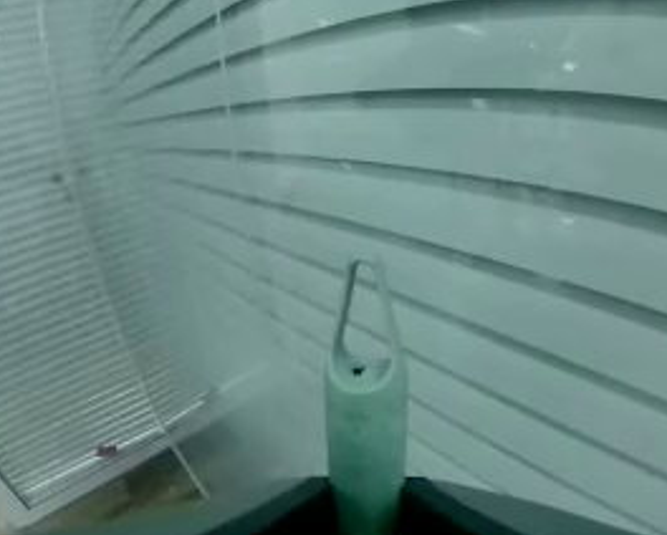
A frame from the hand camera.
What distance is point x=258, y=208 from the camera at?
18.2 centimeters.
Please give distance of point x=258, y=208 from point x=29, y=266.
73.2 centimeters.
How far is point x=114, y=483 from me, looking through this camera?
79.9 centimeters.
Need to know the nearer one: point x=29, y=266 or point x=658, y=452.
Point x=658, y=452.
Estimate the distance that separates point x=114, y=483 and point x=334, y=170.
102.5 centimeters.
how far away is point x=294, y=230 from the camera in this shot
16.4 centimeters.
